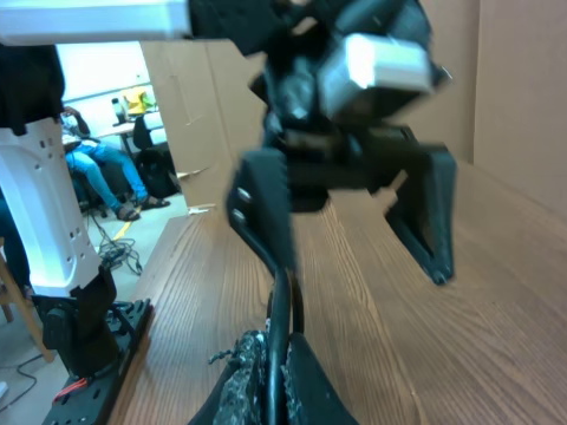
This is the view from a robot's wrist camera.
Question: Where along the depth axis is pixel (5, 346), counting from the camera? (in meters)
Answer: I'd estimate 1.985 m.

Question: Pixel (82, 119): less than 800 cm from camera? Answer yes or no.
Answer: Yes.

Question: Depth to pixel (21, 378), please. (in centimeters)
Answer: That's 174.8 cm.

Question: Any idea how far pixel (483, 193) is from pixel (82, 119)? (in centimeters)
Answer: It's about 363.7 cm.

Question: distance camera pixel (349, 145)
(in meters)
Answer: I'd estimate 0.237 m.

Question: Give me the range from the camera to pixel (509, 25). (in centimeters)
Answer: Pixel (509, 25) sits about 75.9 cm away.

